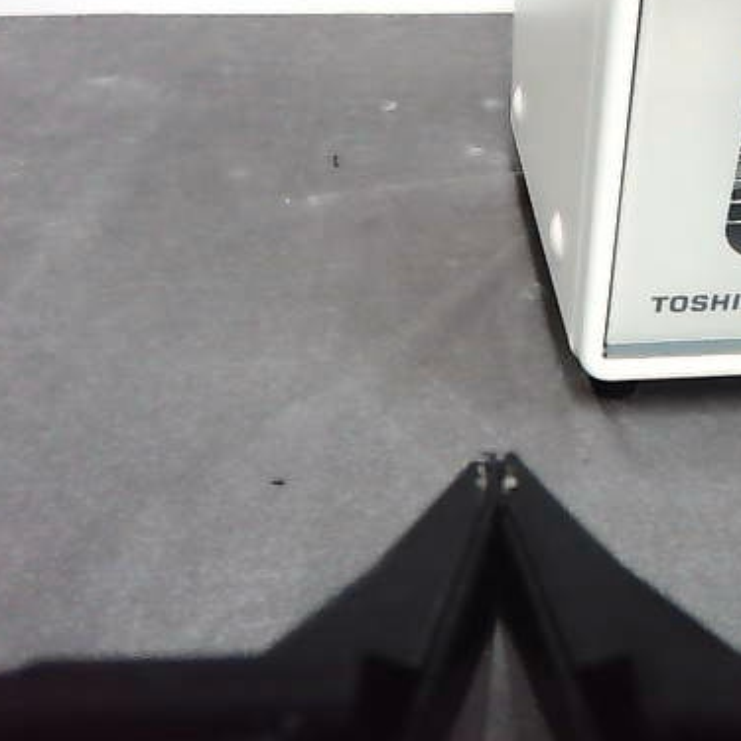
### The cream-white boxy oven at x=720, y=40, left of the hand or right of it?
Right, judging by the image.

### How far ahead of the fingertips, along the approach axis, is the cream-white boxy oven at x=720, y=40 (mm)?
131 millimeters ahead.

